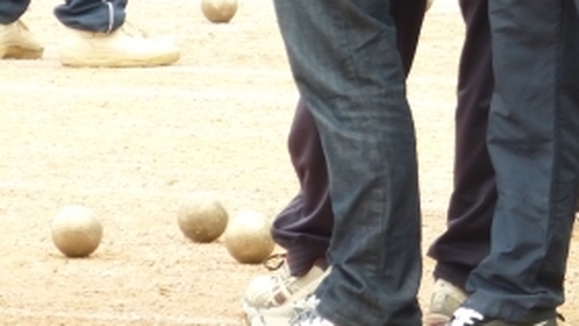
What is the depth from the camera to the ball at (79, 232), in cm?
1820.0
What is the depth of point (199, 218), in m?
18.304
